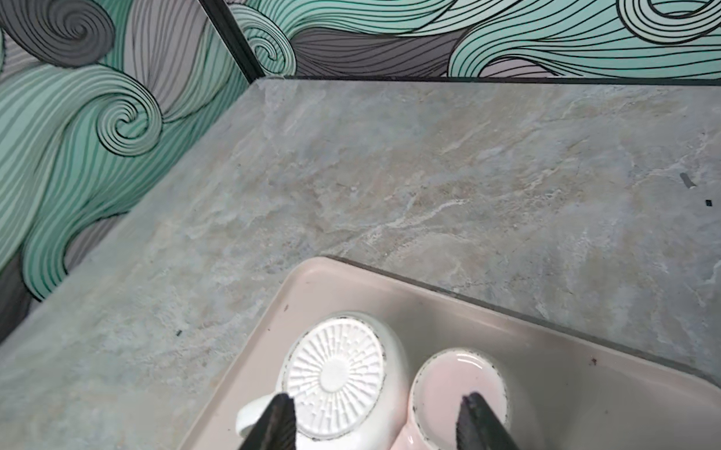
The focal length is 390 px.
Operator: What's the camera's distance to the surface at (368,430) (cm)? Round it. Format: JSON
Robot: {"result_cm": 24}
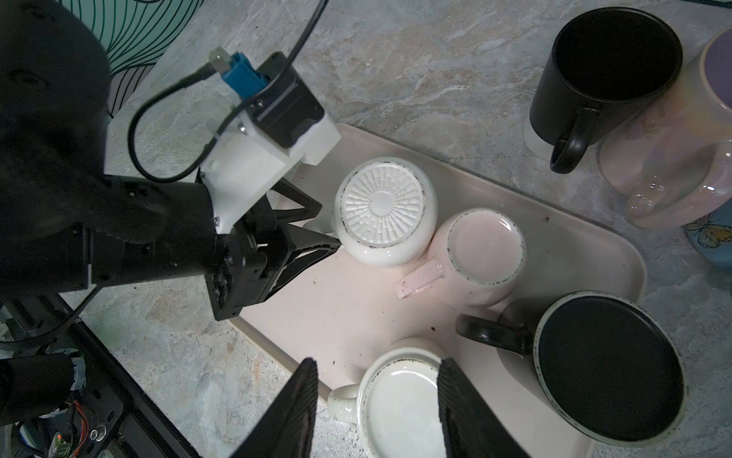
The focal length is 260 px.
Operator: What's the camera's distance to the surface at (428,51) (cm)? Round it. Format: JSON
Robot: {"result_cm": 37}
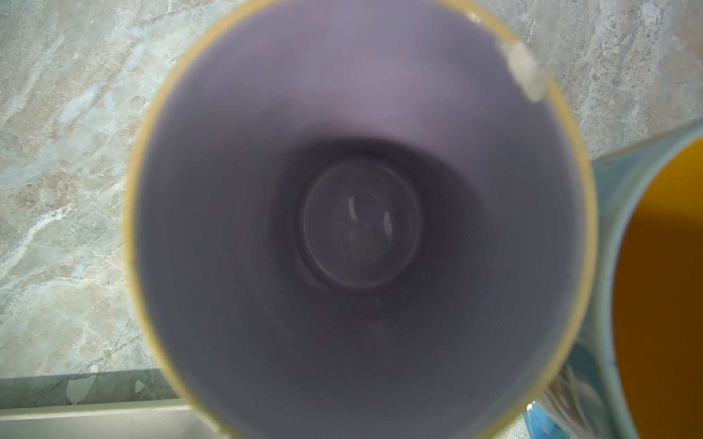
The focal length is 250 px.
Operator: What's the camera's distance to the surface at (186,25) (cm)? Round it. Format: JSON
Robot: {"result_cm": 18}
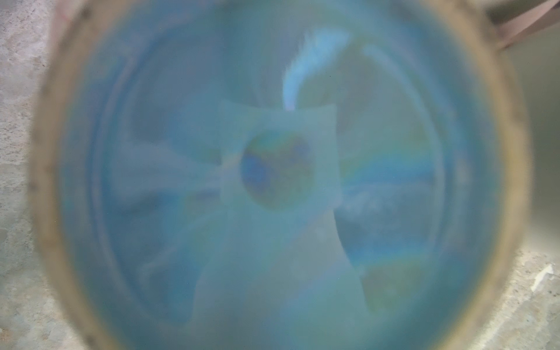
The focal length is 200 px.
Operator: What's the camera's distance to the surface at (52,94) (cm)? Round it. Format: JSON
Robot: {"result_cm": 15}
